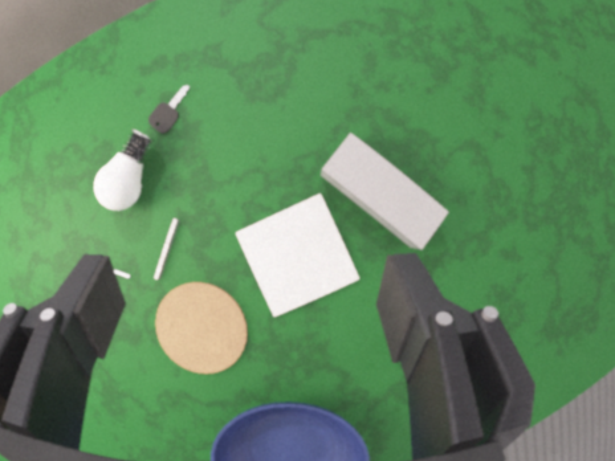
Give me the depth of the coaster at [200, 327]. (Unit: m) Leave out the unit.
=> 0.318
Guess how far the bowl at [288, 441] is from the lens. (Unit: m) Leave out the unit.
=> 0.318
Distance of the point at [601, 370] relative to the tile at [297, 255] (m)? Leave out the unit.
=> 0.403
